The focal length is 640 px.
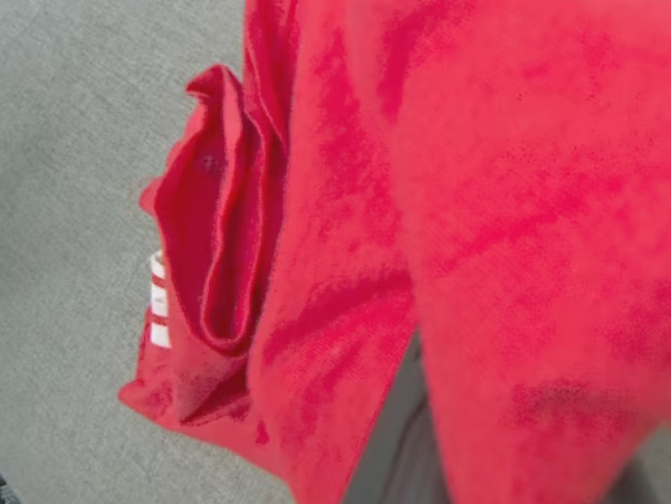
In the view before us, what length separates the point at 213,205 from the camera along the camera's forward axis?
205mm

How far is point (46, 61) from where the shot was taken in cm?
33.2

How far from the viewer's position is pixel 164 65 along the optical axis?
287 millimetres

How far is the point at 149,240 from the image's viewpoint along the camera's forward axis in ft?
0.870

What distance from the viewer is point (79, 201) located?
11.56 inches

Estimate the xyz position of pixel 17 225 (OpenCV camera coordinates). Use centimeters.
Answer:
(-13.5, -1.3, 31.4)

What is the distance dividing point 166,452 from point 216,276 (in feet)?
0.260

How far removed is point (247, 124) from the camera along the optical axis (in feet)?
0.667

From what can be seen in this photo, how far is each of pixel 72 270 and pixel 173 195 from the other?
9.9cm

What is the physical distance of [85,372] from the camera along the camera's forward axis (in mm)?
272

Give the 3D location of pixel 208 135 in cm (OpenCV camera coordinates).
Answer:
(-3.8, -3.7, 21.1)

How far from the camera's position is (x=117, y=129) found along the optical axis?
0.292 meters

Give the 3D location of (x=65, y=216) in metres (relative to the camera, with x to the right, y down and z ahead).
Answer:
(-0.110, -0.016, 0.297)

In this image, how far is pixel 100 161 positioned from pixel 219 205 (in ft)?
0.372

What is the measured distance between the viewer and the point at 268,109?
0.199 meters

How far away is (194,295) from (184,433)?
0.173 ft
